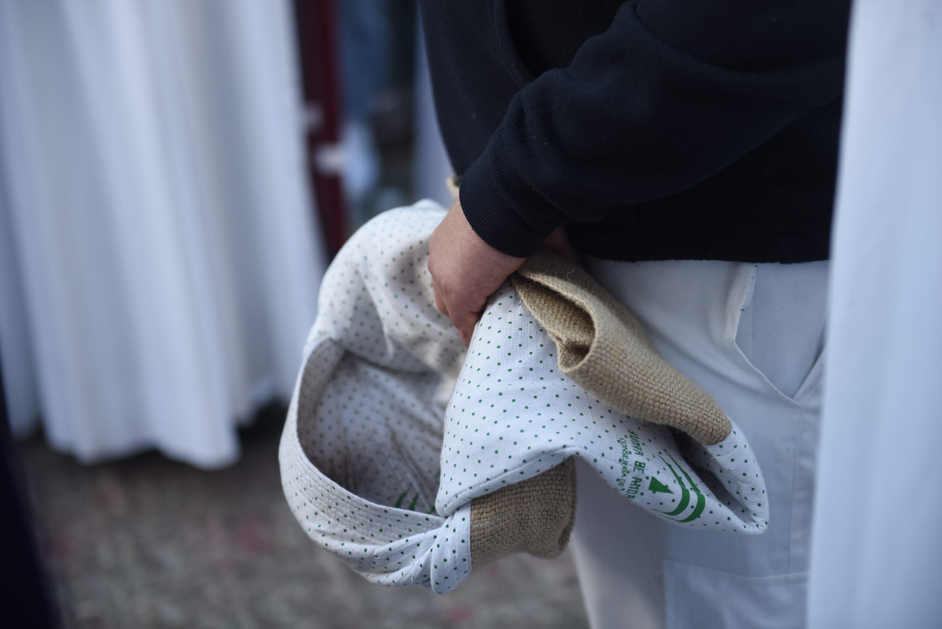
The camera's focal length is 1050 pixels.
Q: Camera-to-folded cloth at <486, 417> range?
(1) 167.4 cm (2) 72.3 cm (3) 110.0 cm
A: 2
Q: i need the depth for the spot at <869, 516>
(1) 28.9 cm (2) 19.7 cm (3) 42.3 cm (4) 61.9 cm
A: 4
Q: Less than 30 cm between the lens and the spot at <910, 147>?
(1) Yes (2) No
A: 2
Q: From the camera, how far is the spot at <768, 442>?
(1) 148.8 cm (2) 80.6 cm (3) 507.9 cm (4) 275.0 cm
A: 2
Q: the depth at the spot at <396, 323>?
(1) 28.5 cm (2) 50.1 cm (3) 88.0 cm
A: 3
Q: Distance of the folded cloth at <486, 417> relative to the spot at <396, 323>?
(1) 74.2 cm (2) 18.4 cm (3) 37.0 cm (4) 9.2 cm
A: 2
